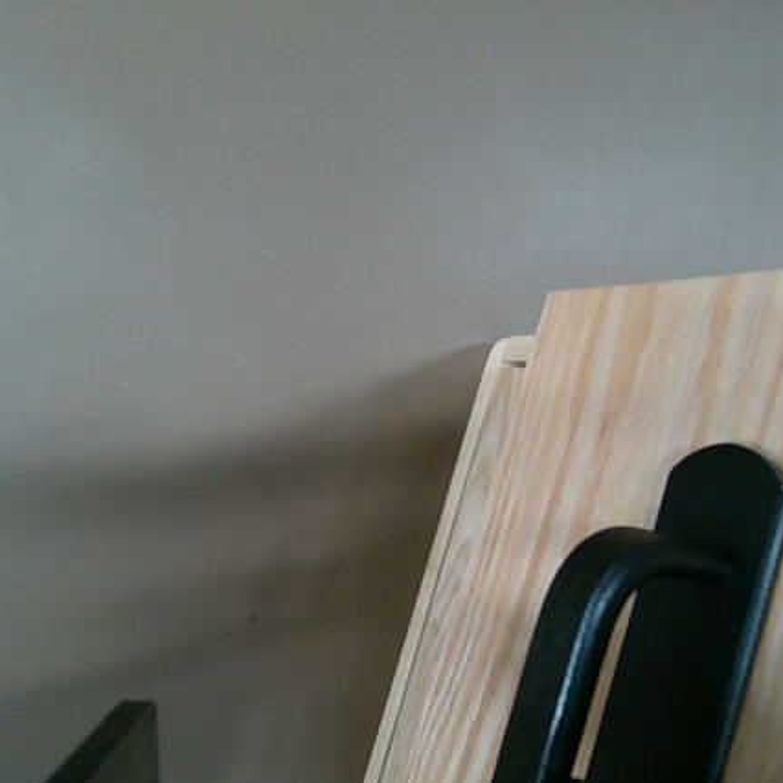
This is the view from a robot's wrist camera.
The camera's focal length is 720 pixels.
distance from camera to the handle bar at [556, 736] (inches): 5.3
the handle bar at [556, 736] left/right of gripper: right
